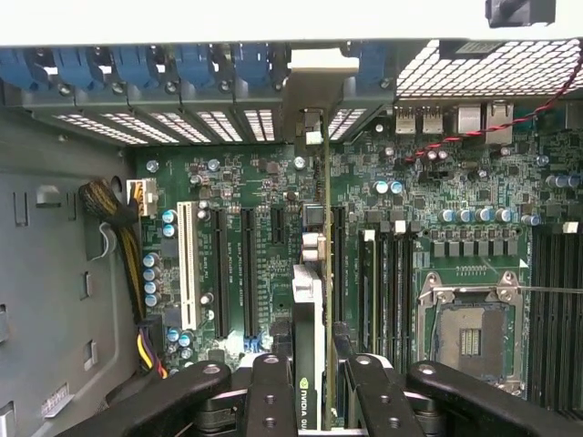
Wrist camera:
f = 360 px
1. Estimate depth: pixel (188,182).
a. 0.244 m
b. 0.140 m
a
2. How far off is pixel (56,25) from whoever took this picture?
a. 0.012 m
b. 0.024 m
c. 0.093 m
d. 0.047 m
c
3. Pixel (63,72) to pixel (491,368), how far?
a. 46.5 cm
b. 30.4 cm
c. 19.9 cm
b
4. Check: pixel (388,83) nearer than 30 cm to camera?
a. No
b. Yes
b
